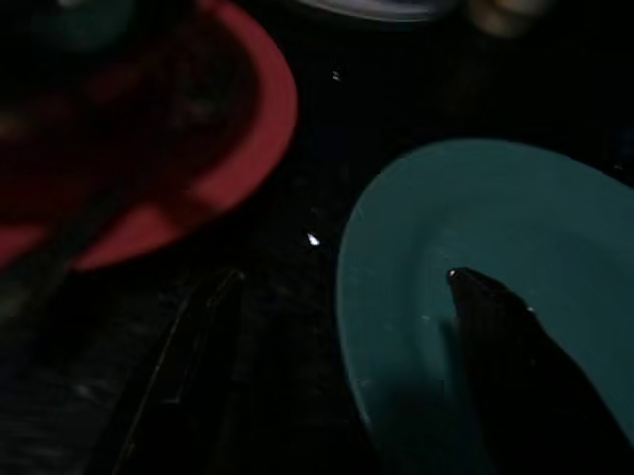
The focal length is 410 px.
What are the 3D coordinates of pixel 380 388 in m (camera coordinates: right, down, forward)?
(0.020, 0.052, 0.133)

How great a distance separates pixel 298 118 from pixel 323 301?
0.106 m

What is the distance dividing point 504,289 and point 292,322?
0.081m

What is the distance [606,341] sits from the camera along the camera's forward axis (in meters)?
0.177

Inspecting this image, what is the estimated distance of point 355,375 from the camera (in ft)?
0.437

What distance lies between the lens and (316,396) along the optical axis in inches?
5.40

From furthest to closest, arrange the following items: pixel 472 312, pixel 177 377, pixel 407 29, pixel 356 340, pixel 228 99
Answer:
pixel 407 29
pixel 228 99
pixel 356 340
pixel 472 312
pixel 177 377

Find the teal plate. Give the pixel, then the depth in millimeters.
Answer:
(475, 218), 198 millimeters

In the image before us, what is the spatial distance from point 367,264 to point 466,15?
11.06 inches

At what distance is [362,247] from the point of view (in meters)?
0.164

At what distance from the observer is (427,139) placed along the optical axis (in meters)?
0.235

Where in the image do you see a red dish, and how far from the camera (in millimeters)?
(199, 129), 177 millimeters

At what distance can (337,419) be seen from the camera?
134 millimetres

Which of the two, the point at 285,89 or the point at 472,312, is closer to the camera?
the point at 472,312

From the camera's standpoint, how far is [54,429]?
116 millimetres

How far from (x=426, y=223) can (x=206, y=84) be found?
0.123m

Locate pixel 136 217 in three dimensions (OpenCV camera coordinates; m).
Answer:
(-0.064, -0.006, 0.140)

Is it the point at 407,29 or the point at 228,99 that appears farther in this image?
the point at 407,29

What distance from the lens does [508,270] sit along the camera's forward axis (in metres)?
0.185
